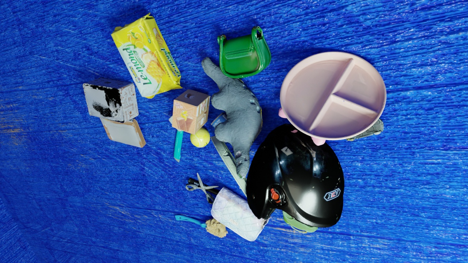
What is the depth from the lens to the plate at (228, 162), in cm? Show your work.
Opposite edges: (211, 136), (246, 193)
True size across the view ≈ 19.9 cm
Apparent size = √((246 - 211)² + (193 - 136)²) = 67 px
Focal length ≈ 340 px
Depth = focal length · true size / apparent size = 340 · 19.9 / 67 = 101.0 cm
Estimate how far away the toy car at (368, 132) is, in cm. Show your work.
Opposite edges: (348, 140), (381, 120)
True size across the view ≈ 9.9 cm
Apparent size = √((381 - 348)² + (140 - 120)²) = 39 px
Depth = focal length · true size / apparent size = 340 · 9.9 / 39 = 86.3 cm
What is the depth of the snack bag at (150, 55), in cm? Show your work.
Opposite edges: (131, 22), (165, 92)
True size across the view ≈ 23.8 cm
Apparent size = √((165 - 131)² + (92 - 22)²) = 78 px
Depth = focal length · true size / apparent size = 340 · 23.8 / 78 = 103.7 cm
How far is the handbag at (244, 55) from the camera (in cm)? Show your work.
Opposite edges: (219, 65), (270, 52)
True size across the view ≈ 13.8 cm
Apparent size = √((270 - 219)² + (65 - 52)²) = 53 px
Depth = focal length · true size / apparent size = 340 · 13.8 / 53 = 88.5 cm
